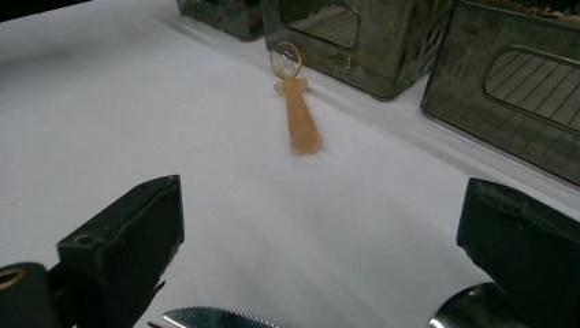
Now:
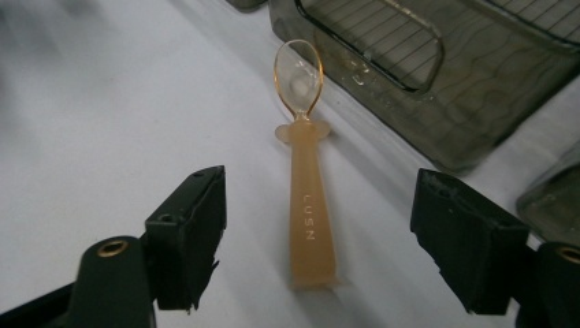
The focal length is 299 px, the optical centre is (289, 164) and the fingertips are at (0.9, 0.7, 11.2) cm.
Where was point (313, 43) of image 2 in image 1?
[293, 43]
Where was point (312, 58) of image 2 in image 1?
[293, 54]
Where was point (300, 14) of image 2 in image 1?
[284, 27]
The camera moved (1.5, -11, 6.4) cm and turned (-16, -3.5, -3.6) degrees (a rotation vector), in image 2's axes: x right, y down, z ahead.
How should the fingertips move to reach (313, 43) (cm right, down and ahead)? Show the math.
In image 1: (293, 43)
Lens distortion: small
With the camera's turn undone = (293, 43) rotated by (16, 3.5, 3.6) degrees = (326, -69)
Disparity in y = -69 − 43 = -112 px
Pixels from centre = -69 − 164 = -233 px
Depth = (focal length × move down − pixels from centre × move ahead) / disparity = (299 × (-11) − (-233) × 6.4) / (-112) = (-3289 − (-1491.2)) / (-112) = -1797.8 / (-112) = 16.1 cm
Right of the camera = (x − centre x) × depth / focal length = (313 − 289) × 16.1 / 299 = 1.3 cm
Down from the camera = (y − centre y) × depth / focal length = (43 − 164) × 16.1 / 299 = -6.5 cm
From the fingertips = (right, down, depth) − fingertips = (1.3, -6.5, 16.1) − (0.9, 0.7, 11.2) = (0.4, -7.2, 4.9) cm
Between the fingers? no
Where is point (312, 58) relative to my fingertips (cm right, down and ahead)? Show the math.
In image 1: (293, 54)
Lens distortion: small
With the camera's turn undone = (293, 54) rotated by (16, 3.5, 3.6) degrees = (325, -54)
Disparity in y = -54 − 58 = -112 px
Pixels from centre = -54 − 164 = -218 px
Depth = (focal length × move down − pixels from centre × move ahead) / disparity = (299 × (-11) − (-218) × 6.4) / (-112) = (-3289 − (-1395.2)) / (-112) = -1893.8 / (-112) = 16.9 cm
Right of the camera = (x − centre x) × depth / focal length = (312 − 289) × 16.9 / 299 = 1.3 cm
Down from the camera = (y − centre y) × depth / focal length = (58 − 164) × 16.9 / 299 = -6.0 cm
From the fingertips = (right, down, depth) − fingertips = (1.3, -6.0, 16.9) − (0.9, 0.7, 11.2) = (0.4, -6.7, 5.7) cm
Between the fingers? no
